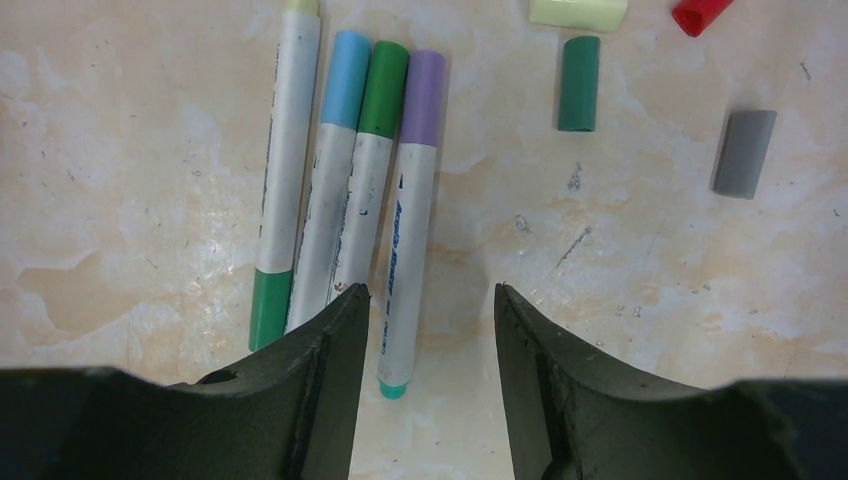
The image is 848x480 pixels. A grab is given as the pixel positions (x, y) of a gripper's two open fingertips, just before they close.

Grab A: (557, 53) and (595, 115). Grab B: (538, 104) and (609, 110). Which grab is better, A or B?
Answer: B

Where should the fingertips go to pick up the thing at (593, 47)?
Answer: [[528, 85], [623, 89]]

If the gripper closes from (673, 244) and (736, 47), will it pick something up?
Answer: No

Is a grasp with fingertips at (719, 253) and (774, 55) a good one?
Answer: Yes

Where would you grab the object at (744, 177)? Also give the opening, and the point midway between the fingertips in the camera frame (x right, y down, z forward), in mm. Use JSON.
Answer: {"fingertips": [[707, 254], [771, 51]], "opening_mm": 75, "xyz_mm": [112, -31, 156]}

